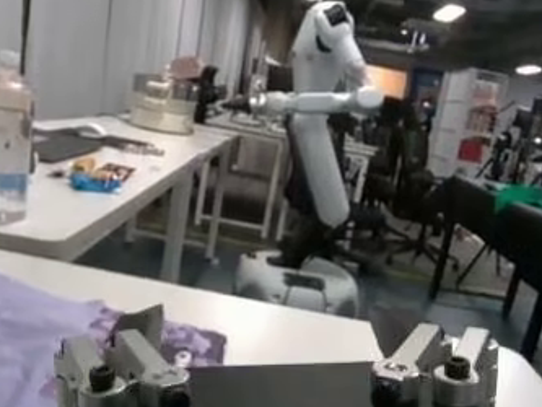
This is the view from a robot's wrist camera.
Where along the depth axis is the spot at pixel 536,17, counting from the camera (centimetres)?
The camera is 705.2 cm from the spot at pixel 536,17.

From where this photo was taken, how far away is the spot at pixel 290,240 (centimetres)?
253.5 cm from the camera.

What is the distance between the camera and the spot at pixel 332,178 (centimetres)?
Estimated at 229.5 cm.

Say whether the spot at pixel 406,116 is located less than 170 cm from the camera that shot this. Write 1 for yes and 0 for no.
0

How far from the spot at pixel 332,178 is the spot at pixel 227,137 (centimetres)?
~57.0 cm

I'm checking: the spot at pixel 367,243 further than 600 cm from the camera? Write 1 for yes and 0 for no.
0

